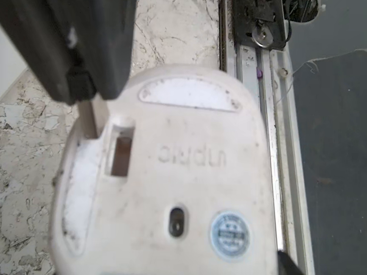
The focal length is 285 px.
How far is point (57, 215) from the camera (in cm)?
7.4
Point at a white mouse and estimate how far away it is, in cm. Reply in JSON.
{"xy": [173, 197], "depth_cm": 7.6}
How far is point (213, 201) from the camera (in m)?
0.076
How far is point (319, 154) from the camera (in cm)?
34.3
